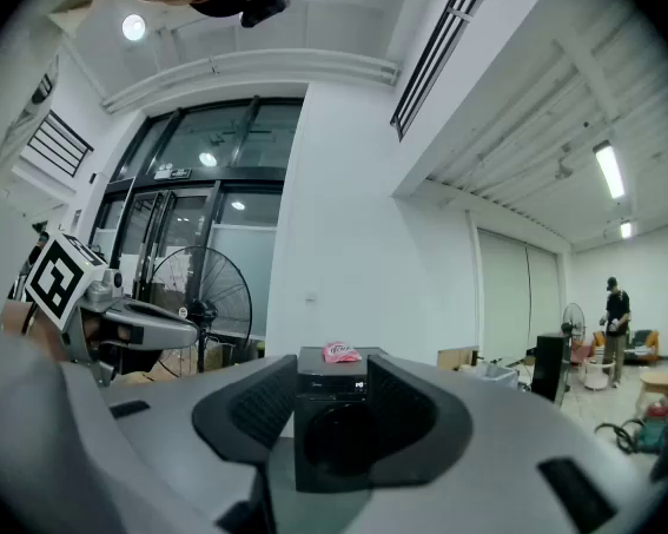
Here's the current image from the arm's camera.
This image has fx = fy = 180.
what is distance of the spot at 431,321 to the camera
Around 66 inches.
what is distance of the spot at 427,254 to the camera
Around 71 inches.
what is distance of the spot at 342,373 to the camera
Around 31 inches.
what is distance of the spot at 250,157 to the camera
Around 87 inches.
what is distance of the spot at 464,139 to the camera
Around 48 inches.
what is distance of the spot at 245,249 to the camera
Around 75 inches.
